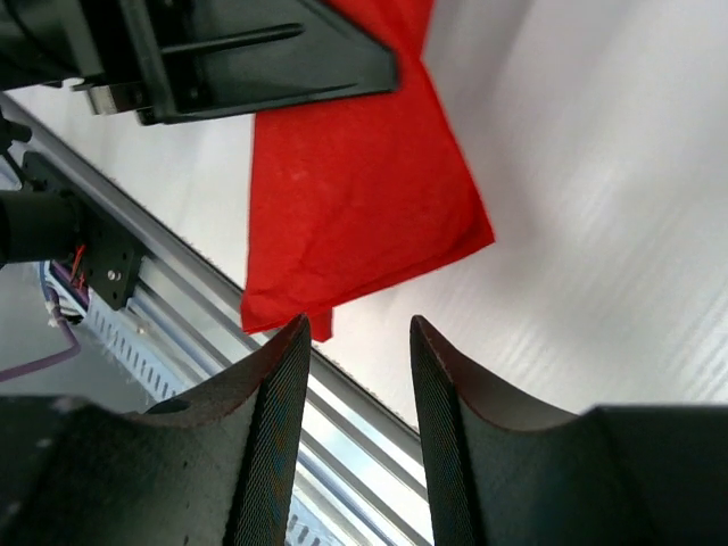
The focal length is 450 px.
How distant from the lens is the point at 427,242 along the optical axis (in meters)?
0.167

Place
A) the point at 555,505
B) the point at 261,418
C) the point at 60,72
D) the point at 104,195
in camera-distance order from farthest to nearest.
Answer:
the point at 104,195 → the point at 60,72 → the point at 261,418 → the point at 555,505

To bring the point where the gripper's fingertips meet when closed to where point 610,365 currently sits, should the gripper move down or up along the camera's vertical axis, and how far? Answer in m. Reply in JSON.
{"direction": "down", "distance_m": 0.024}

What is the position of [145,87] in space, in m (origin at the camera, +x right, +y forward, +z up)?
(-0.079, 0.159, 0.067)

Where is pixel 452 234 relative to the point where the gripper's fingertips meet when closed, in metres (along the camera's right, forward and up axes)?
(0.034, 0.013, 0.032)

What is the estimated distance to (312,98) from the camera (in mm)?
155

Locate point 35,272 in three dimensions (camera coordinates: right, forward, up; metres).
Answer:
(-0.352, 0.471, 0.000)

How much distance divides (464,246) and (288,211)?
0.235 feet

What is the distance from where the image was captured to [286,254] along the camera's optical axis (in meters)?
0.189

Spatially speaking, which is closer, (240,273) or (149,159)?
(240,273)

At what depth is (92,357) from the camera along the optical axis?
433 mm

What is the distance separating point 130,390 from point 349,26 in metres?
0.385

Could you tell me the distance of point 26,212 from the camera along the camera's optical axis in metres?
0.361

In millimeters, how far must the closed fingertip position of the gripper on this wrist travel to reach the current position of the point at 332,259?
44

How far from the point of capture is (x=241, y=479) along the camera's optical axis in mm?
67

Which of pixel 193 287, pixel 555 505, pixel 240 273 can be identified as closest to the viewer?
pixel 555 505

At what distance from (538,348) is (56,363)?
485 mm

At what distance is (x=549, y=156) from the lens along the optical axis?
203 mm

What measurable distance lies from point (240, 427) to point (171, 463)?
0.056 feet

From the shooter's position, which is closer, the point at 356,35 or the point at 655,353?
the point at 356,35

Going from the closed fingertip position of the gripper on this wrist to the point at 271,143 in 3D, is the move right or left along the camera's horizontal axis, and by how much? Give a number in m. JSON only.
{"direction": "left", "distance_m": 0.034}

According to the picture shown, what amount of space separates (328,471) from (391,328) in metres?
0.114

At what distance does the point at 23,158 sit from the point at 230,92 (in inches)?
15.98

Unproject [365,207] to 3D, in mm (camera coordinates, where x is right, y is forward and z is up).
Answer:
(0, 172, 25)

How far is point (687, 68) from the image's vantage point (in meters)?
0.174

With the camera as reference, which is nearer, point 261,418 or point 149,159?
point 261,418

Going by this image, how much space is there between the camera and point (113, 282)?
38.1 cm
